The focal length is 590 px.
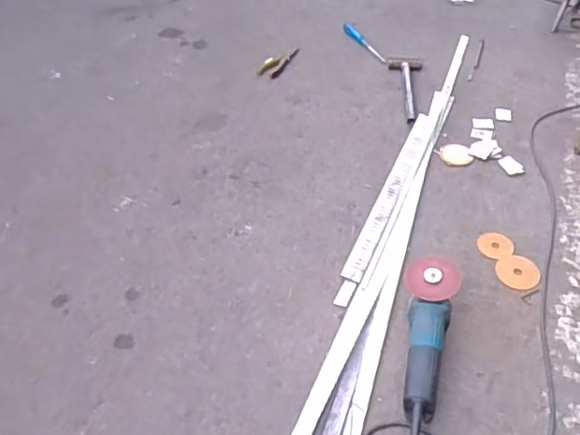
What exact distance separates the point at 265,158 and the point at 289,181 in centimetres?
10.0

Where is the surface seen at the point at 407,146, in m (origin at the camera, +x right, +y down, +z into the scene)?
(0.271, -0.164, 1.342)

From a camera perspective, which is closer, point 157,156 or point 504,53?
point 157,156

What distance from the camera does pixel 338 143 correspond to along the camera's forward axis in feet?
4.530

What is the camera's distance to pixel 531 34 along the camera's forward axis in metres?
1.689

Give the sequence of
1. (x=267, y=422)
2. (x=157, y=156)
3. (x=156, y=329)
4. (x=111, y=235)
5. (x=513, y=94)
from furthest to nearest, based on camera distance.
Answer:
(x=513, y=94) → (x=157, y=156) → (x=111, y=235) → (x=156, y=329) → (x=267, y=422)

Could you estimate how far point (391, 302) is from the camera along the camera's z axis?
3.476 feet

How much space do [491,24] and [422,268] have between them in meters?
1.070

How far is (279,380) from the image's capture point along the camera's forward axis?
964 mm

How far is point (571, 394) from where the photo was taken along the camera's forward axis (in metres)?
0.910

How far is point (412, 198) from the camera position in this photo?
1.239 meters

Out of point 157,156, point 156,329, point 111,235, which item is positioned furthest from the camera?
point 157,156

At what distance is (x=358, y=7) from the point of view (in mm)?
1806

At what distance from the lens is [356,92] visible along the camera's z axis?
150.8 cm

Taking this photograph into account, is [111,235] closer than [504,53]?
Yes

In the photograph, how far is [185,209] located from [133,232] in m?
0.108

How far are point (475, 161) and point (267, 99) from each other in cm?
54.8

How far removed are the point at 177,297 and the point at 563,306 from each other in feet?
2.259

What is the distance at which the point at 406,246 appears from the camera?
1151 millimetres

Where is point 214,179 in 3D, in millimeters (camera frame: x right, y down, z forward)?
(-158, -84, 1304)

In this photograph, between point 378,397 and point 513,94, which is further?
point 513,94

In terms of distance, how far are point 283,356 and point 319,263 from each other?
212 mm

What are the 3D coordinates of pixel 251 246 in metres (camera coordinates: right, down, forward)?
(-0.072, 0.055, 1.170)
